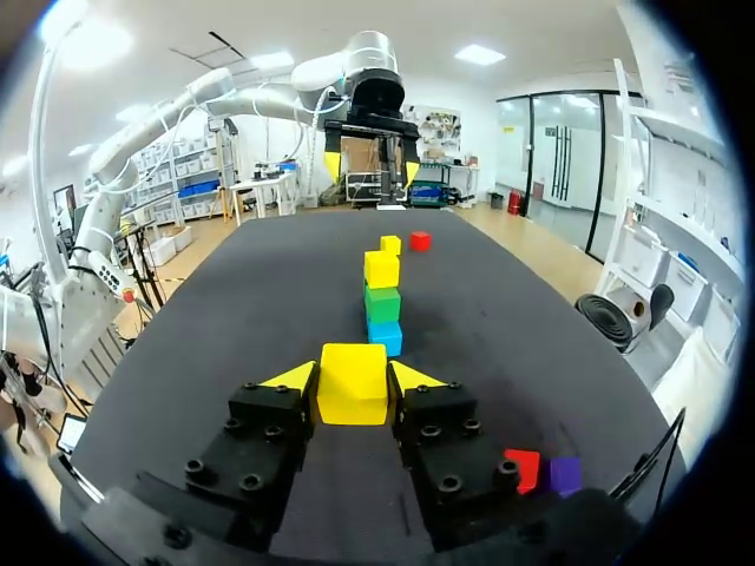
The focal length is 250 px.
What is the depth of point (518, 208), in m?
3.89
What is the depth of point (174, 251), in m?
2.43
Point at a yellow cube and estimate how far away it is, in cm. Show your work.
Position in the image: (381, 264)
Endpoints: (382, 251), (382, 288)
Span in the image = 288 - 251 = 37 px
Physical span ≈ 3.8 cm
Distance from the camera = focal length · physical span / span in the image = 250 · 3.8 / 37 = 25.7 cm
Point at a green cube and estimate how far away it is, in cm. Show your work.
Position in the image: (381, 301)
Endpoints: (366, 305), (399, 305)
Span in the image = 399 - 366 = 33 px
Physical span ≈ 3.3 cm
Distance from the camera = focal length · physical span / span in the image = 250 · 3.3 / 33 = 25.0 cm
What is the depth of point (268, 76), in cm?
287.5
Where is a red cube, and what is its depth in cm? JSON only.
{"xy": [420, 241], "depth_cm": 48.7}
